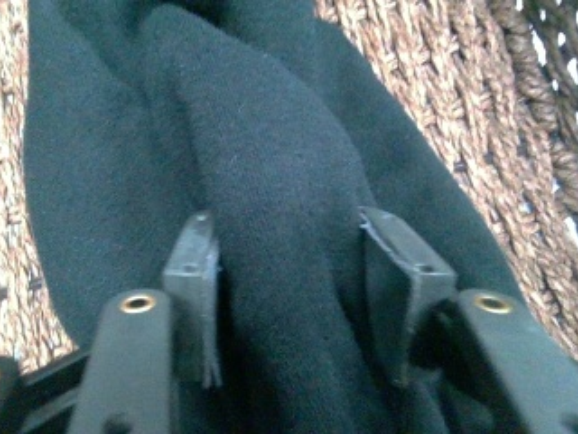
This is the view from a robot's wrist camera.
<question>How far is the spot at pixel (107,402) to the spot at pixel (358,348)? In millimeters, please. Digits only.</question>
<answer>53</answer>
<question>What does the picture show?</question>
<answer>A robot gripper's two jaws are positioned around a fold of dark fabric lying on a brown woven surface.</answer>
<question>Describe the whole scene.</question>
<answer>A dark, blue-green piece of fabric lies bunched up on a coarse, brown woven surface. Two dark gripper fingers reach in from the bottom of the view, one on each side of a raised fold. Part of the woven surface's edge shows at the top right.</answer>
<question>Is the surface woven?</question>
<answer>Yes, the brown surface has a coarse woven texture.</answer>
